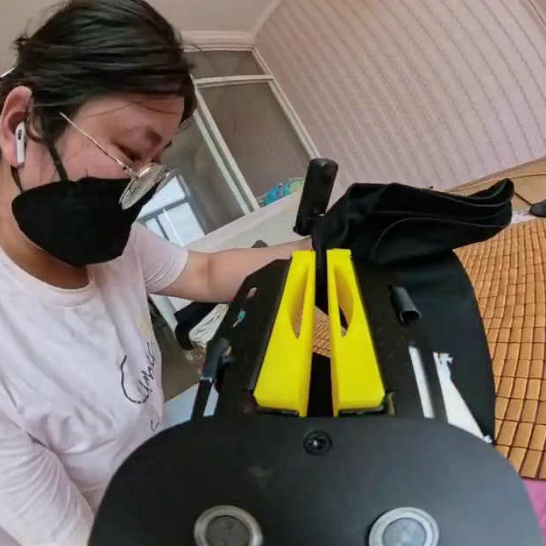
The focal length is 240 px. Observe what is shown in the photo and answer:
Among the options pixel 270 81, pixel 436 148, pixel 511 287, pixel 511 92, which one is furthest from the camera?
pixel 270 81

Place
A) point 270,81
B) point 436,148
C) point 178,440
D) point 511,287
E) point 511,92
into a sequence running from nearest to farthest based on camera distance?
point 178,440 → point 511,287 → point 511,92 → point 436,148 → point 270,81

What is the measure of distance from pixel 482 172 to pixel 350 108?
1.17 metres

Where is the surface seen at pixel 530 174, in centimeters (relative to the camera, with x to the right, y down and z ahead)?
(140.3, -51.5, 76.7)

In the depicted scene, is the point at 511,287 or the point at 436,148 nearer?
the point at 511,287

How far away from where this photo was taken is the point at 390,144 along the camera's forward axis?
1.59 m

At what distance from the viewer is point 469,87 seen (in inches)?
36.72

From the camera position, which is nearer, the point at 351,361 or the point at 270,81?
the point at 351,361

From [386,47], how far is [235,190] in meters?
1.60

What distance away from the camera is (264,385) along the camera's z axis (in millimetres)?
65

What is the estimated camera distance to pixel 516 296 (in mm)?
370

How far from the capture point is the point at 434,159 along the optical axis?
4.634ft

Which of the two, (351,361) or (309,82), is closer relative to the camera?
(351,361)

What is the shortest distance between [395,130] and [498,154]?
79.8 centimetres

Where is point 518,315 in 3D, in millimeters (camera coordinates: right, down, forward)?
(496, 105, 333)

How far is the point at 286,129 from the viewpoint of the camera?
208.1 cm

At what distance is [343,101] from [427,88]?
706mm

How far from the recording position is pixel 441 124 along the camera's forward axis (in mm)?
1223

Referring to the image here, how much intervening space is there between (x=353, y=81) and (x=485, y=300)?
6.191 ft

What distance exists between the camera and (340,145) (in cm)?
189.5

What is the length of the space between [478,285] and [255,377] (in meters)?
0.69

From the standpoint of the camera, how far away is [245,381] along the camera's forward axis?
66mm

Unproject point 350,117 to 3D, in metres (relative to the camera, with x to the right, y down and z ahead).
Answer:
(0.599, -1.284, 1.676)
